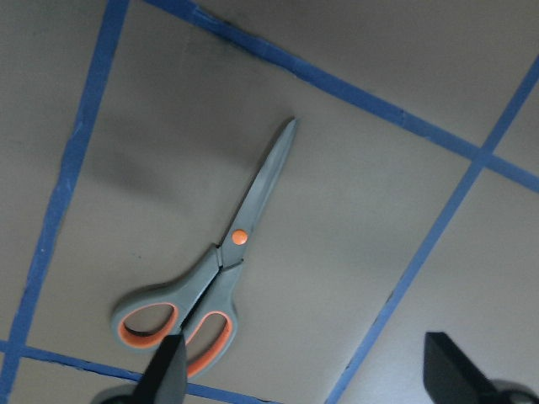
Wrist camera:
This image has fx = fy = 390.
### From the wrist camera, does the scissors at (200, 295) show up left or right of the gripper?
Left, no doubt.

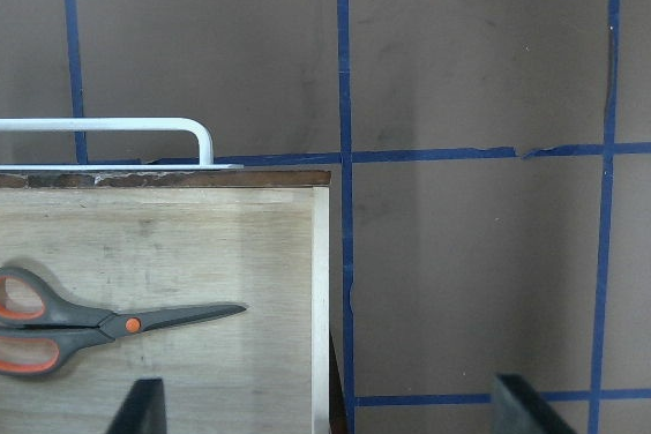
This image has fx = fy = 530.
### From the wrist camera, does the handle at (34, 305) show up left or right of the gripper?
Left, no doubt.

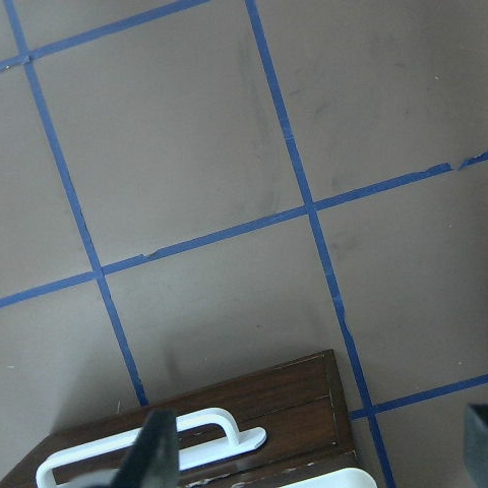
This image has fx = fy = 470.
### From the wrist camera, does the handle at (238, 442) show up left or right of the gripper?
Left, no doubt.

